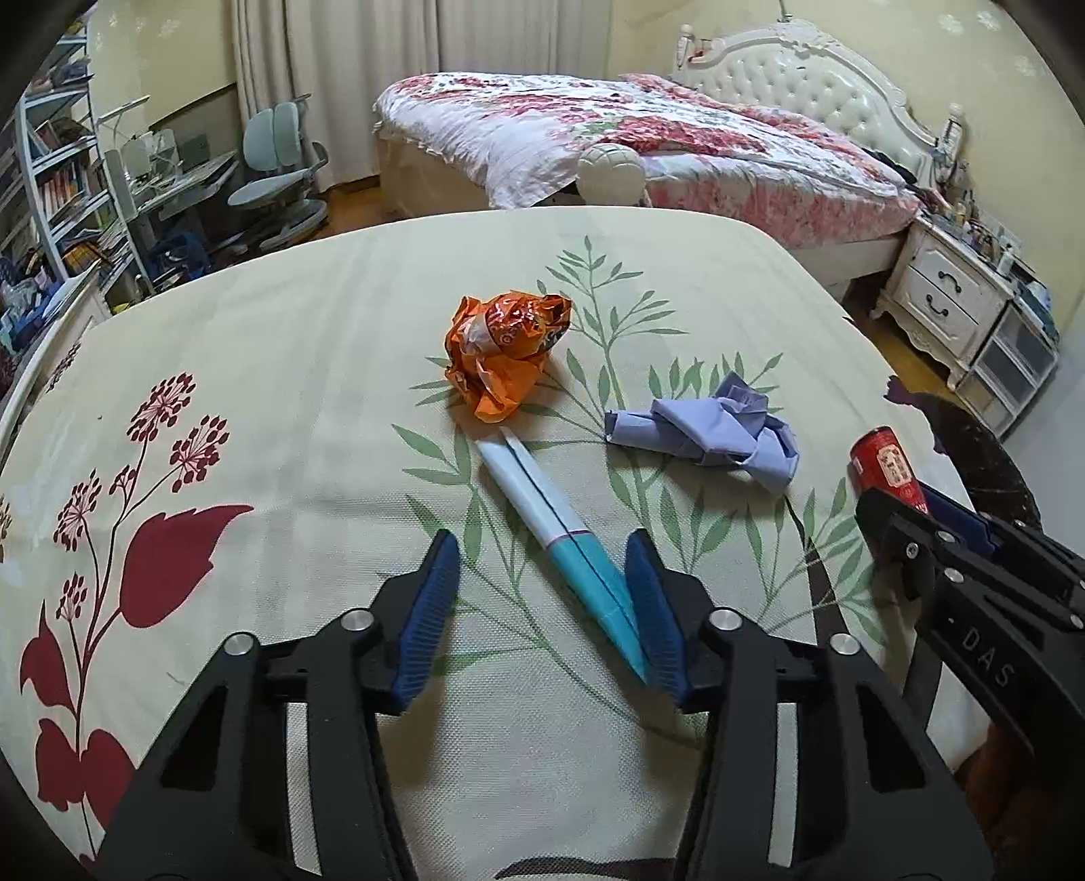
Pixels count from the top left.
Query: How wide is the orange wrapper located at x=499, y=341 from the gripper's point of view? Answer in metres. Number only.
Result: 0.038
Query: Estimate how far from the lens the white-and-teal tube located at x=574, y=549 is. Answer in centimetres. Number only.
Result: 11.4
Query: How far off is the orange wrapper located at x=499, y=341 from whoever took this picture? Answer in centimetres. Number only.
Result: 13.2
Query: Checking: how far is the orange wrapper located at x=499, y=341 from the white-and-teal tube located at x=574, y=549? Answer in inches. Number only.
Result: 2.7
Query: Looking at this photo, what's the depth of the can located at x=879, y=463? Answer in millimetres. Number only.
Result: 125
